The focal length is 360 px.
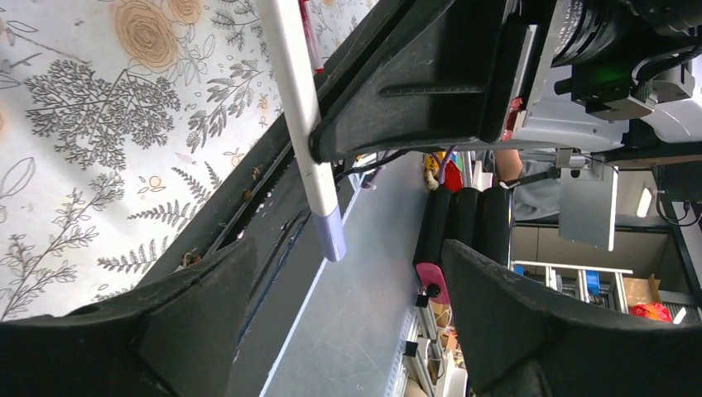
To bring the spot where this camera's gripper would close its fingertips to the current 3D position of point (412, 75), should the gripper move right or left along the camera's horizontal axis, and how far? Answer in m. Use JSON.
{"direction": "right", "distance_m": 0.027}

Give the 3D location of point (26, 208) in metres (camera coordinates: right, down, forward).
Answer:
(-0.154, 0.003, 0.167)

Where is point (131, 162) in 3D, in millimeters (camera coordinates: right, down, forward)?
(-133, -24, 211)

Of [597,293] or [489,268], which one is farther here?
[597,293]

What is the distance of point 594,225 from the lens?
3.204 ft

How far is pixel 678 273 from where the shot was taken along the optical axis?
12.210 feet

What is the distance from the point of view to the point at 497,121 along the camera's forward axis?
156 mm

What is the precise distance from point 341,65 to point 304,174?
1.83 inches

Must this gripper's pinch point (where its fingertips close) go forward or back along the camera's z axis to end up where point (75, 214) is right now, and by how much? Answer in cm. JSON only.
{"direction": "forward", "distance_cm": 3.6}

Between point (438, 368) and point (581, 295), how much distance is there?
3592 mm

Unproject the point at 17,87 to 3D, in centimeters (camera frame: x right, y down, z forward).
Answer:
(-15.5, -5.3, 16.4)

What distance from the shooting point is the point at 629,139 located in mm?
417

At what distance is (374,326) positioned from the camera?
561 millimetres

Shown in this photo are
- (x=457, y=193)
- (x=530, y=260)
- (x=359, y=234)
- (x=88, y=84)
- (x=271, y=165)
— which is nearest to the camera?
(x=88, y=84)

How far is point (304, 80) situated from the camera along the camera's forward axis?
12.3 centimetres

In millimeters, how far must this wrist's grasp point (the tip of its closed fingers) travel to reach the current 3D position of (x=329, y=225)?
15

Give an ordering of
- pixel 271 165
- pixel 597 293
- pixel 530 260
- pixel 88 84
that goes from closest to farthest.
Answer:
pixel 88 84
pixel 271 165
pixel 597 293
pixel 530 260

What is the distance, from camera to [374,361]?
0.56 meters

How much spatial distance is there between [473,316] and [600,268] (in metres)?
4.51

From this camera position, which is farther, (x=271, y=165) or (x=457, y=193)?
(x=457, y=193)

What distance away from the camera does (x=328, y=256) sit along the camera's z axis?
17.3 cm

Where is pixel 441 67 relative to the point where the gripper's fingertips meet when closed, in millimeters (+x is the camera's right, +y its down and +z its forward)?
(40, -76, 2)

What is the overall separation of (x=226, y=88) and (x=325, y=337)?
29.5 centimetres

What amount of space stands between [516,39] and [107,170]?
0.713 feet

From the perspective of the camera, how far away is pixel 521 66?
0.478 feet

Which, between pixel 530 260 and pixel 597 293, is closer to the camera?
pixel 597 293

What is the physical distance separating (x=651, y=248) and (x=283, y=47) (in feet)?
16.73
